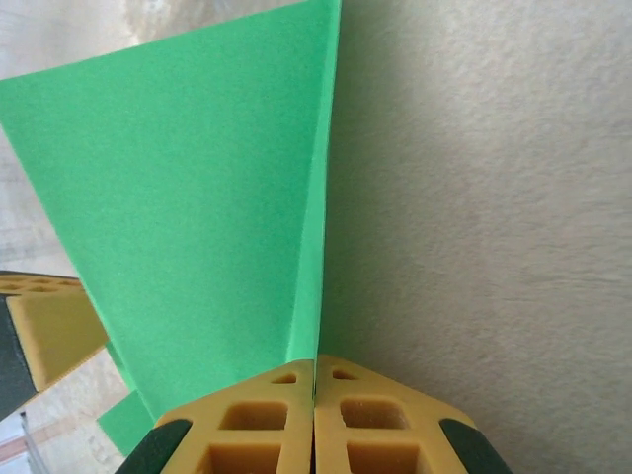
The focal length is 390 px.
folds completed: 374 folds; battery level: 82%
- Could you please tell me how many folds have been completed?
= 374 folds
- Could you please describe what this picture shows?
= A gripper's two jaws are closed on the edge of a folded sheet of green paper above a pale surface, with part of another similar gripper visible at the left.
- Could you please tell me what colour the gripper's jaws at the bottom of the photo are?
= Yellow-orange
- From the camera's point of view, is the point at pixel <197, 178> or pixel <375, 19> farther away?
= point at pixel <197, 178>
